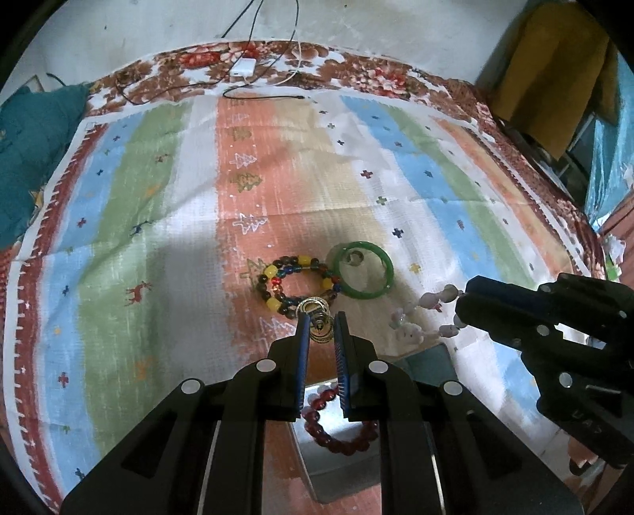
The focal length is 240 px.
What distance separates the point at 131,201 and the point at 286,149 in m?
0.261

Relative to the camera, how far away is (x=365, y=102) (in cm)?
56.2

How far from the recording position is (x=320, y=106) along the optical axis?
492 mm

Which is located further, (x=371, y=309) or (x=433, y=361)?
(x=371, y=309)

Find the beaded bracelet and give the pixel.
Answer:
[299,283]

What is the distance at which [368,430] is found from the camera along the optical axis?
0.619 ft

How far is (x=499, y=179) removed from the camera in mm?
547

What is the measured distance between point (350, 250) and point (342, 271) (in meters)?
0.032

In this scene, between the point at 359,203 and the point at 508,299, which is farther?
the point at 359,203

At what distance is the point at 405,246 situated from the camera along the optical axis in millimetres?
316

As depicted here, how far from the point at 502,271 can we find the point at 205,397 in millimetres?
454

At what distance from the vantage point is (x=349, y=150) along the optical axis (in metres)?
0.414

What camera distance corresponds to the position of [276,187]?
1.053 feet

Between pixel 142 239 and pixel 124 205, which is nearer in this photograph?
pixel 142 239

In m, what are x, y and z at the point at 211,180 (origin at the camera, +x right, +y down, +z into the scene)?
(-0.155, -0.115, 0.306)

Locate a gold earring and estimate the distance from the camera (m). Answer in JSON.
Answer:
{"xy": [317, 317], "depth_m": 0.128}

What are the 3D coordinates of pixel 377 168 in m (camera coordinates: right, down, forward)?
(0.096, -0.159, 0.388)

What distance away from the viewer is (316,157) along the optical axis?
0.374m

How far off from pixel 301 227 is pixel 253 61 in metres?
0.677
